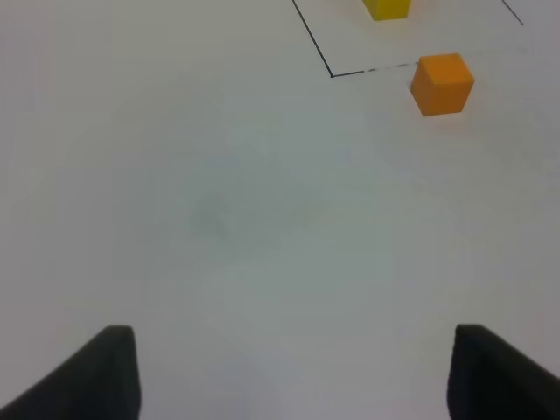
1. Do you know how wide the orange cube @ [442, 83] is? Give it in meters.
Maybe 0.064 meters.
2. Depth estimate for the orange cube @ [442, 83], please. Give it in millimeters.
I'd say 486 millimeters.
